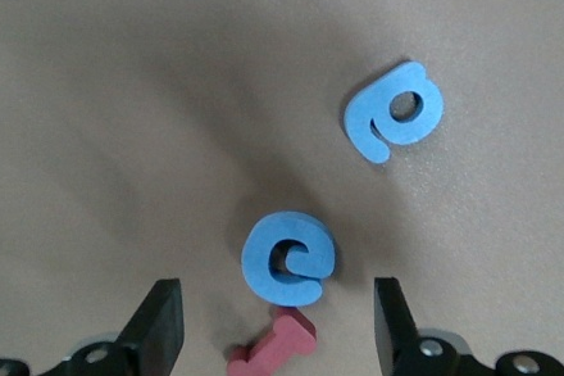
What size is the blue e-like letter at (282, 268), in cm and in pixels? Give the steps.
True size ≈ 3.3 cm
Endpoints: (267, 300), (309, 216)
Size in the image = sqrt((309 - 267)^2 + (300 - 216)^2) = 94 px
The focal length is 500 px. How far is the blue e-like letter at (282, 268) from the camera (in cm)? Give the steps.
Distance = focal length * true size / size in the image = 500 * 3.3 / 94 = 17.6 cm
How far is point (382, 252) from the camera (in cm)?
17.4
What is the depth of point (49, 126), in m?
0.17
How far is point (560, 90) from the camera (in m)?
0.17
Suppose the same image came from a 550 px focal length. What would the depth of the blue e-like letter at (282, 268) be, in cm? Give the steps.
Distance = focal length * true size / size in the image = 550 * 3.3 / 94 = 19.3 cm
